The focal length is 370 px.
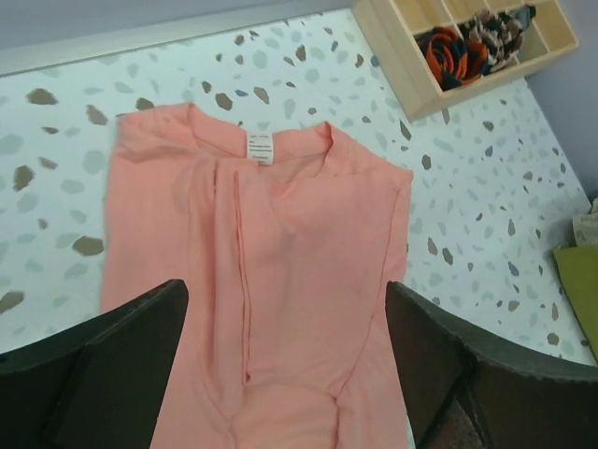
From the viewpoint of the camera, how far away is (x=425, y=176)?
0.42 meters

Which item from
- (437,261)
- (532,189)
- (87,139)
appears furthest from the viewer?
(532,189)

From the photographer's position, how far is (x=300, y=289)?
337mm

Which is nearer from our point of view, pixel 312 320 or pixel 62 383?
pixel 62 383

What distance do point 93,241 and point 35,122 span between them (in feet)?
0.35

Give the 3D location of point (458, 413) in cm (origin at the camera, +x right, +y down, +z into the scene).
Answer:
(3.4, 4.1, 8.0)

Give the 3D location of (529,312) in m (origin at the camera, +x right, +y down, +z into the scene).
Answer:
(0.274, 0.104, 0.440)

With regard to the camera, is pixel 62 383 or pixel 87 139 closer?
pixel 62 383

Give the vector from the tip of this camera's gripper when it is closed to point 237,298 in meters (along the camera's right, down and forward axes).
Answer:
(-0.050, 0.037, 0.165)

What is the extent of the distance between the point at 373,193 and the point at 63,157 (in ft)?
0.94

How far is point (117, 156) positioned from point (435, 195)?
333 mm

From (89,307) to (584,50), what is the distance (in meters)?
0.69

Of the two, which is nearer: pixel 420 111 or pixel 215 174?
pixel 215 174

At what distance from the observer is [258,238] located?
331 mm

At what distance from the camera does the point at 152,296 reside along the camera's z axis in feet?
0.38

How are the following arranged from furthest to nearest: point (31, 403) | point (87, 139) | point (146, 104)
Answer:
point (146, 104)
point (87, 139)
point (31, 403)

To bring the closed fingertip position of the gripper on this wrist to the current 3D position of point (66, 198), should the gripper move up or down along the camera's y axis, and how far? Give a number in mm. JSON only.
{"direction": "up", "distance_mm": 47}

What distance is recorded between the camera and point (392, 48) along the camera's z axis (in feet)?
1.34

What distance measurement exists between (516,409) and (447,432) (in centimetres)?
3.4

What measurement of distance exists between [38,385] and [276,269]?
26.9 centimetres

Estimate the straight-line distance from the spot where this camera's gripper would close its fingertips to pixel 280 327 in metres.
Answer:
0.19

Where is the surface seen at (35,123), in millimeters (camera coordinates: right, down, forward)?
(-213, -82, 284)

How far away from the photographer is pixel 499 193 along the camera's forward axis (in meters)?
0.47

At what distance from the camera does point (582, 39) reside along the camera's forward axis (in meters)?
0.51

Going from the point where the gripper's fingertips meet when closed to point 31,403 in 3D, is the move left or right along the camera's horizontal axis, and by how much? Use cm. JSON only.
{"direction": "left", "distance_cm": 3.9}

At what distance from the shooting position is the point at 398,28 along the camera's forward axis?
39.1 cm

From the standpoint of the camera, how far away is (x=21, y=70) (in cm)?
28.9
